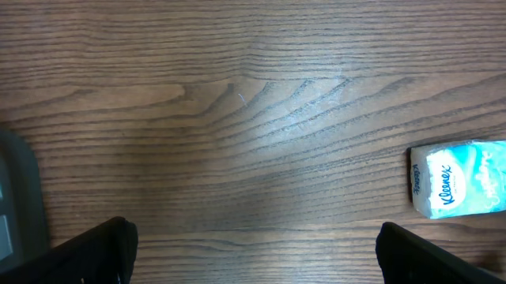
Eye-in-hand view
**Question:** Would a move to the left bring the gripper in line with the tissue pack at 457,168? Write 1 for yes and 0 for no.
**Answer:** 0

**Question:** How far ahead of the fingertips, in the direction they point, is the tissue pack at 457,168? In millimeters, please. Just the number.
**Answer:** 87

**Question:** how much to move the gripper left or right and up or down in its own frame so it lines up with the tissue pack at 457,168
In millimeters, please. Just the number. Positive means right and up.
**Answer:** (148, -26)

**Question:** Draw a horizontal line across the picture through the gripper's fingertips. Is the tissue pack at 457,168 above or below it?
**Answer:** above

